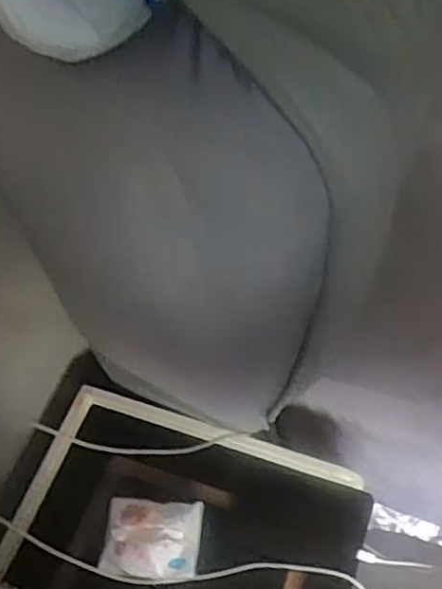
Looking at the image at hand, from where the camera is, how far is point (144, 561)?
761 millimetres

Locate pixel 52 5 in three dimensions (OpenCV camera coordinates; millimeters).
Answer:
(-100, -173, 439)

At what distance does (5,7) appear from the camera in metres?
0.45

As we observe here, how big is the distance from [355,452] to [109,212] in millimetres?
604

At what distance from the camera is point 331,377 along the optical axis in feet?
3.00

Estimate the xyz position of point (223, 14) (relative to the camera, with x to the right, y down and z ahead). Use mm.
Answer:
(2, -169, 436)

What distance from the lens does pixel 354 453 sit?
97.9cm

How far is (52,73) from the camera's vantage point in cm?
47.1

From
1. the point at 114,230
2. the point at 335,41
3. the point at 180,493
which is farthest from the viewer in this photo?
the point at 180,493

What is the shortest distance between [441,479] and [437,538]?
0.703 ft

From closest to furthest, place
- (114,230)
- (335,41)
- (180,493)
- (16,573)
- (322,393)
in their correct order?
(335,41) < (114,230) < (16,573) < (180,493) < (322,393)

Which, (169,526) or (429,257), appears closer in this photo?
(169,526)

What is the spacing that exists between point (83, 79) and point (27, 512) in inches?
19.99

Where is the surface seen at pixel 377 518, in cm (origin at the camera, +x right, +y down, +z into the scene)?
(26.4, 37.7, 113.7)

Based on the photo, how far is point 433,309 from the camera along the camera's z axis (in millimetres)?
1100

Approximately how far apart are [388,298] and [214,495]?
1.397 ft

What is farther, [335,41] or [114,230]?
[114,230]

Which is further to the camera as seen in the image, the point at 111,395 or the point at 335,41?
the point at 111,395

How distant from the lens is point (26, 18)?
1.473 feet

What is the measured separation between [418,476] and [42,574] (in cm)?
52.6

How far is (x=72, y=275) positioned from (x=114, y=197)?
12.7 centimetres

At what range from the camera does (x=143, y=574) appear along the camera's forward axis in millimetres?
761

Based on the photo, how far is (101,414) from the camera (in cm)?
89.4
